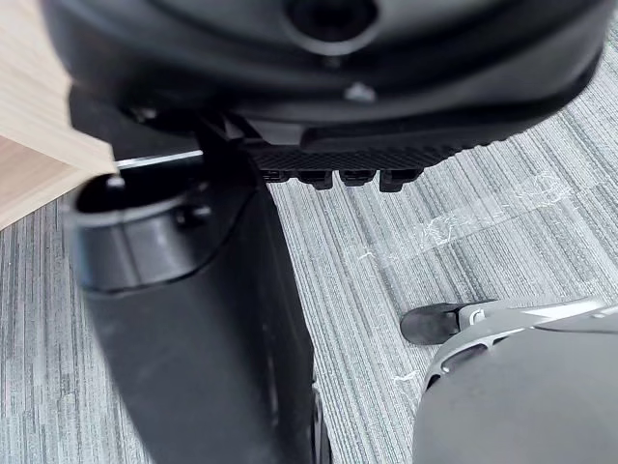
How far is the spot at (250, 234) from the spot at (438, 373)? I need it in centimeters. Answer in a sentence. The actual distance between the spot at (250, 234) and the spot at (438, 373) is close to 17.2 centimeters.
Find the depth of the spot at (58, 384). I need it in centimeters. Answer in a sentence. Relative to the camera, the spot at (58, 384) sits at a depth of 72.1 centimeters.
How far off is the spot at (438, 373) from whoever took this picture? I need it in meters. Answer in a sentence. The distance between the lens and the spot at (438, 373) is 0.177 meters.
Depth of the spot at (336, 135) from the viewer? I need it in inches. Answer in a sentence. Measured from the camera, the spot at (336, 135) is 2.5 inches away.
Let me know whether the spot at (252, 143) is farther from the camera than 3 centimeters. Yes.
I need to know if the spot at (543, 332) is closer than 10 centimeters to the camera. No.
